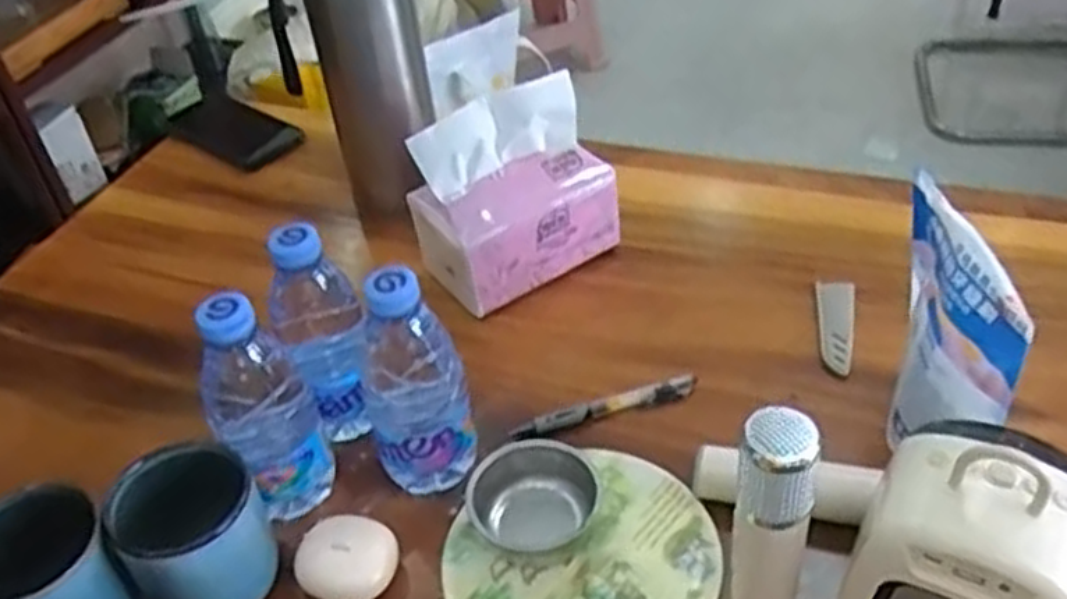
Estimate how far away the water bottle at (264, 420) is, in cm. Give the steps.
Edges: (196, 306), (321, 503)
True size ≈ 14.5 cm
Size in pixels = √((321 - 196)² + (503 - 306)²) = 233 px
Focal length ≈ 960 px
Distance = focal length × true size / size in pixels = 960 × 14.5 / 233 = 59.7 cm
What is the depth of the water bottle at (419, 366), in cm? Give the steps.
Edges: (391, 264), (435, 494)
True size ≈ 14.9 cm
Size in pixels = √((435 - 391)² + (494 - 264)²) = 234 px
Distance = focal length × true size / size in pixels = 960 × 14.9 / 234 = 61.1 cm
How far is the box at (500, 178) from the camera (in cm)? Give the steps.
Edges: (422, 260), (615, 171)
True size ≈ 16.7 cm
Size in pixels = √((615 - 422)² + (260 - 171)²) = 213 px
Distance = focal length × true size / size in pixels = 960 × 16.7 / 213 = 75.3 cm
